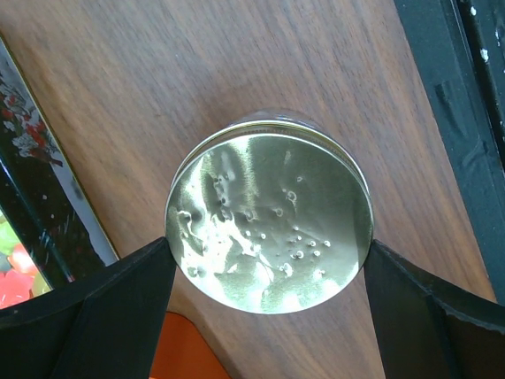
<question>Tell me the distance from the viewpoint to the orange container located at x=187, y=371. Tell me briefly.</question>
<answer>Maybe 0.205 meters.</answer>
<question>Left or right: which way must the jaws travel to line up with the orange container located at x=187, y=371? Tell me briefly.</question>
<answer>Pretty sure it's left.</answer>
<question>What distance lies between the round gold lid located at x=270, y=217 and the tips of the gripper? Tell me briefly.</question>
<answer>Distance is 0.031 meters.</answer>
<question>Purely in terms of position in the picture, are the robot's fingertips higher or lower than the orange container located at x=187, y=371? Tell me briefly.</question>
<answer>The robot's fingertips are higher in the picture.</answer>
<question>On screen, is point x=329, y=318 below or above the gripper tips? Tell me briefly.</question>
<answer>In the picture, point x=329, y=318 is below the gripper tips.</answer>
